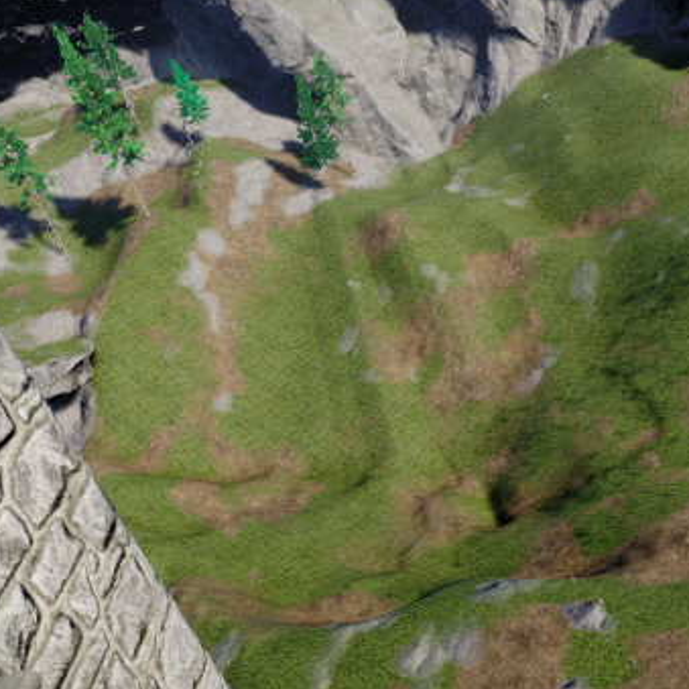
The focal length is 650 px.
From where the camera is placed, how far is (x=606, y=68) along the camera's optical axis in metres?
68.4

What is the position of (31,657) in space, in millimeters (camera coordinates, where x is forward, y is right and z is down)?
(4049, -2067, 2075)

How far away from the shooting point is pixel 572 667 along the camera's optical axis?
21732 mm

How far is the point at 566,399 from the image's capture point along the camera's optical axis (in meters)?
43.0

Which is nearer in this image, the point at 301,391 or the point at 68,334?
the point at 301,391

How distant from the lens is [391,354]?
52.3 metres

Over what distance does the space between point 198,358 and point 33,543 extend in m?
50.8

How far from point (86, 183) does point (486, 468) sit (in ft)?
181

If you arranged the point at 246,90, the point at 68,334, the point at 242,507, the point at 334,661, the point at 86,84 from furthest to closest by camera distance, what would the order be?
the point at 246,90 → the point at 86,84 → the point at 68,334 → the point at 242,507 → the point at 334,661

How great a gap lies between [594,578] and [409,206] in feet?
140

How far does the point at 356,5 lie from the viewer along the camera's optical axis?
78294mm

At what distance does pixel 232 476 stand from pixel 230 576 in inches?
488

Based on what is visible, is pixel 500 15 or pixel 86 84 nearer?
pixel 86 84

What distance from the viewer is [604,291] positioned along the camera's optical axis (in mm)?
49051

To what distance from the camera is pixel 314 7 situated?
76512mm

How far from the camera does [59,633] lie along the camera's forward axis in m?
4.40

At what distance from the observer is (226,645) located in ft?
95.5

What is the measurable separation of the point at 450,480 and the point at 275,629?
18.0 meters

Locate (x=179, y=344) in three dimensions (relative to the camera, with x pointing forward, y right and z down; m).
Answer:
(55.03, -13.78, 0.35)

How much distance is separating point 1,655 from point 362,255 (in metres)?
57.7

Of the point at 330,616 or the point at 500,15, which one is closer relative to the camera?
the point at 330,616

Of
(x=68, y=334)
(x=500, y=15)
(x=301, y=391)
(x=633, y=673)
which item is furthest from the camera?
(x=500, y=15)

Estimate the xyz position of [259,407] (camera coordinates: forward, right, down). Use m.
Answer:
(51.47, -6.77, 5.29)
